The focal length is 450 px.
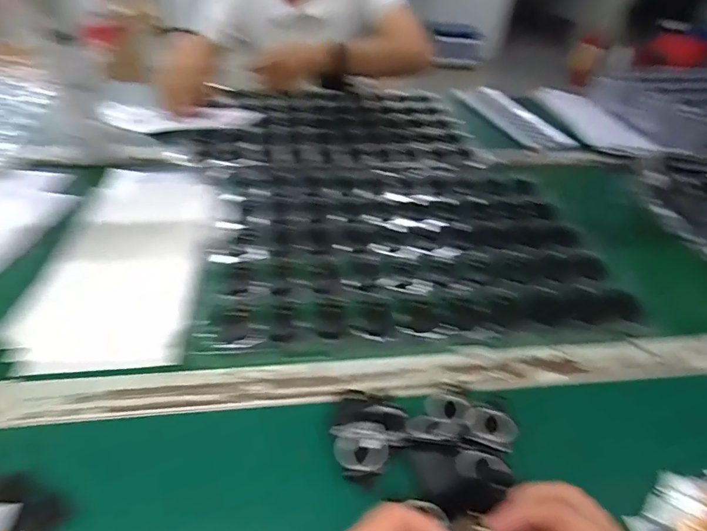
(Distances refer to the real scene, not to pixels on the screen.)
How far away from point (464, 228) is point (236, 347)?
343mm

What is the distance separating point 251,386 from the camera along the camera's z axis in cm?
39.5

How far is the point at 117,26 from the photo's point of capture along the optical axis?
921mm

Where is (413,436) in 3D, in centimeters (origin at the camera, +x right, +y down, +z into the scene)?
(4.7, 13.2, 34.8)

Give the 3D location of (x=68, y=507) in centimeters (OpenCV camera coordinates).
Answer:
(-27.8, 23.7, 43.9)

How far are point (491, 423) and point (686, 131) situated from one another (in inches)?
35.61

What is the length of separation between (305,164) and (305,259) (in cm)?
23.3

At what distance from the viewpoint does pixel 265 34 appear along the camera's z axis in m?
1.00

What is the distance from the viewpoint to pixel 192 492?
519 mm

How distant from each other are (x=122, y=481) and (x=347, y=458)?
298mm

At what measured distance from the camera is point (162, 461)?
0.51 m

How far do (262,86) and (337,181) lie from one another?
30.5cm

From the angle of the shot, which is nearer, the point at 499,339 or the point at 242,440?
the point at 499,339

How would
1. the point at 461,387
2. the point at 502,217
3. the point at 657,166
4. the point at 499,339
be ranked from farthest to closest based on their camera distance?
the point at 657,166 > the point at 502,217 > the point at 499,339 > the point at 461,387

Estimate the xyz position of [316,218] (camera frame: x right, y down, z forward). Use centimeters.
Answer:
(-4.9, -6.2, 58.5)

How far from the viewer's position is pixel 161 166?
0.67 metres

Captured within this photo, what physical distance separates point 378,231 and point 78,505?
17.18 inches

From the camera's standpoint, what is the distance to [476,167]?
0.72 metres

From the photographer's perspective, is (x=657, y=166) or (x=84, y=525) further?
(x=657, y=166)

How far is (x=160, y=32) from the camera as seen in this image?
0.94 m

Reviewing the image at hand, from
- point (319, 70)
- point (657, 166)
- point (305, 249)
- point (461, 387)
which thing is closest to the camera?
point (461, 387)

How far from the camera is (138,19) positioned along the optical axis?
944mm

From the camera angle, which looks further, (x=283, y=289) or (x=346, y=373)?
(x=283, y=289)
